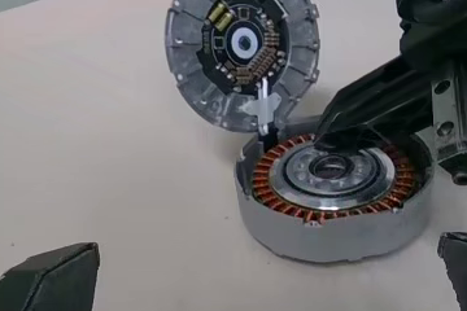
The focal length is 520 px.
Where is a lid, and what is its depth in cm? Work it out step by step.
Pixel: (241, 26)
Edge pixels: (166, 40), (318, 40)
Span in pixels = 318 − 166 = 152 px
Actual span ≈ 6.8 cm
Depth = focal length × actual span ÷ span in pixels = 520 × 6.8 ÷ 152 = 23.3 cm
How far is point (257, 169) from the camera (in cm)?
22.4
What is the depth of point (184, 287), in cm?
20.2
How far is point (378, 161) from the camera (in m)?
0.213
